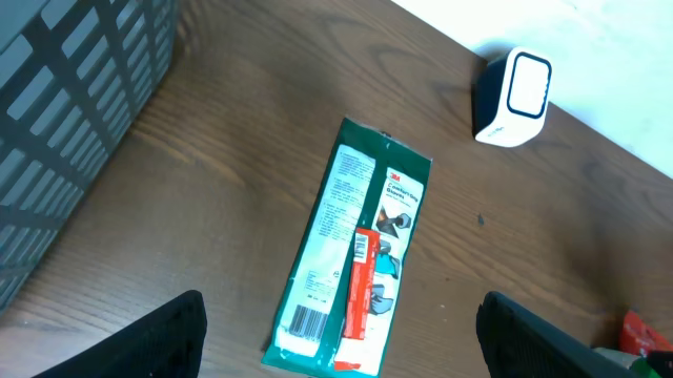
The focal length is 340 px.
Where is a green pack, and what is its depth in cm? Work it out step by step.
Position in the image: (374, 179)
Opposite edges: (302, 240), (401, 271)
Size in the image = √((401 − 302)² + (271 − 240)²) = 104 px
Physical size ≈ 12.8 cm
Depth = focal length × physical size ÷ size in the image = 340 × 12.8 ÷ 104 = 41.8 cm
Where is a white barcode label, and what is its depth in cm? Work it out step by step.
Position in the image: (309, 319)
Opposite edges: (292, 318), (323, 329)
Size in the image = √((323 − 292)² + (329 − 318)²) = 33 px
Physical size ≈ 3.6 cm
Depth = focal length × physical size ÷ size in the image = 340 × 3.6 ÷ 33 = 37.1 cm
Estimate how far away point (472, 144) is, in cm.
51.7
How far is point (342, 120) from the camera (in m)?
0.44
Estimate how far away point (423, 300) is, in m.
0.44
